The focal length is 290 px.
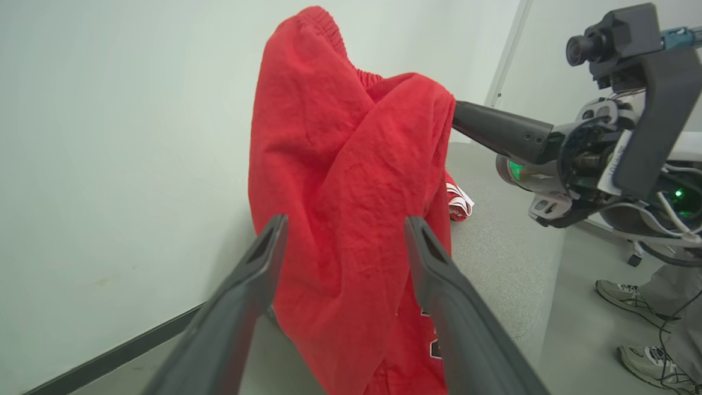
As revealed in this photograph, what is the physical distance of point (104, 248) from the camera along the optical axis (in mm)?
449

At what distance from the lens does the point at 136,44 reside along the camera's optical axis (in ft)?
1.25

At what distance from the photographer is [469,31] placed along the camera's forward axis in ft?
3.77

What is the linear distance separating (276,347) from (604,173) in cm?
68.8

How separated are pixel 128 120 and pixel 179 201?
0.16 m

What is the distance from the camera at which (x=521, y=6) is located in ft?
4.07

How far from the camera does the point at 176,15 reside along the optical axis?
15.96 inches

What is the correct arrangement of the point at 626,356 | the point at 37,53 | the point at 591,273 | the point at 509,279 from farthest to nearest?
the point at 591,273
the point at 626,356
the point at 509,279
the point at 37,53

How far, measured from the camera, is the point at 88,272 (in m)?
0.44

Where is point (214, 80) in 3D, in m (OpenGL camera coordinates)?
(-0.227, 0.196, -0.486)

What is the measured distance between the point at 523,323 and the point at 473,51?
1.18 meters

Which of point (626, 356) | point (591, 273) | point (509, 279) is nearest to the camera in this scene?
point (509, 279)

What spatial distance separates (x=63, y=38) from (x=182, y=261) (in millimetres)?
410

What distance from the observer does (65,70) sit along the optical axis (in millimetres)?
335

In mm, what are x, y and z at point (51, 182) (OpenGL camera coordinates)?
(-400, 21, -363)

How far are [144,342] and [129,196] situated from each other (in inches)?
13.42

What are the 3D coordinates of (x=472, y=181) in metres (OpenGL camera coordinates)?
(0.334, 0.044, -0.801)

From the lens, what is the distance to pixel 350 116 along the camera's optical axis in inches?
7.14

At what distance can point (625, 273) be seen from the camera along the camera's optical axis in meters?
1.28

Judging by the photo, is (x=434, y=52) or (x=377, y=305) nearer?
(x=377, y=305)

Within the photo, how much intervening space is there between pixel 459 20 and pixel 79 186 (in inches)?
46.14

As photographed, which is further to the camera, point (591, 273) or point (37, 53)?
point (591, 273)
